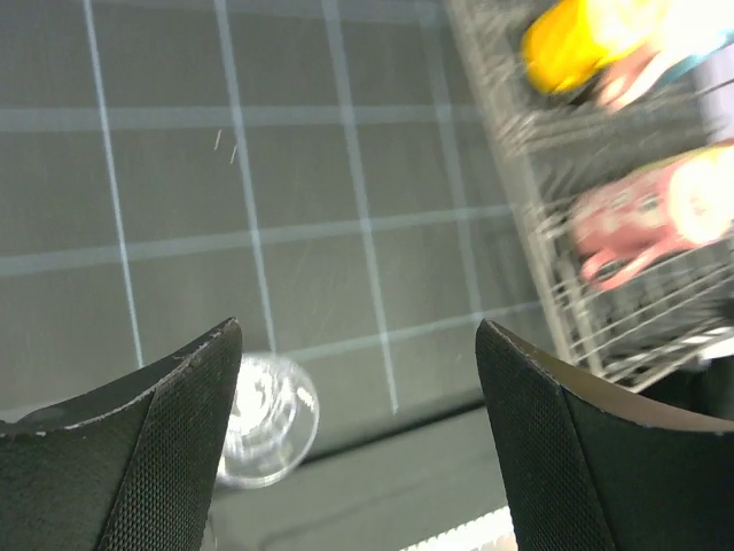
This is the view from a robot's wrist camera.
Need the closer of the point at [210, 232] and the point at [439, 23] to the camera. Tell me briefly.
The point at [210, 232], I think.
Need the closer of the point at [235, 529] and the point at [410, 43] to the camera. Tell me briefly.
The point at [235, 529], I think.
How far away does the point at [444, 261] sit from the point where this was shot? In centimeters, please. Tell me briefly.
Depth: 45.7 cm.
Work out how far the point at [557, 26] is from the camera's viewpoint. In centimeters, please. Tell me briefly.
Roughly 46.1 cm.
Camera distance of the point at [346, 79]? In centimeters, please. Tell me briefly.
Roughly 43.3 cm.
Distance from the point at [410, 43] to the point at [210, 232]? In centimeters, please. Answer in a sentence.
They're about 28.2 cm apart.
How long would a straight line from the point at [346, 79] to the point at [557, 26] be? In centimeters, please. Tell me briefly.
Roughly 22.9 cm in a straight line.
